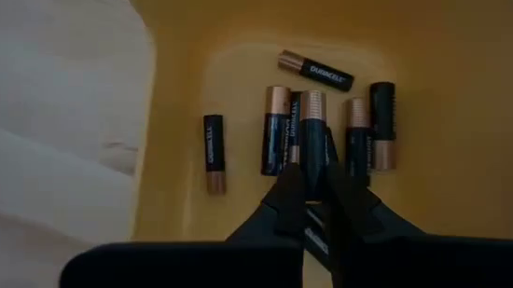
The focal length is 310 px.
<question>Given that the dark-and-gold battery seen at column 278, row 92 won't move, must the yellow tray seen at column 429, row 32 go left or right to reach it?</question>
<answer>left</answer>
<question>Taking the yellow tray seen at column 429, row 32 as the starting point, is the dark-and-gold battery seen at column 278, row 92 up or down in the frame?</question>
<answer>down</answer>
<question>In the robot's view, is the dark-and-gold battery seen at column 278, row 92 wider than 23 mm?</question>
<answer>no</answer>
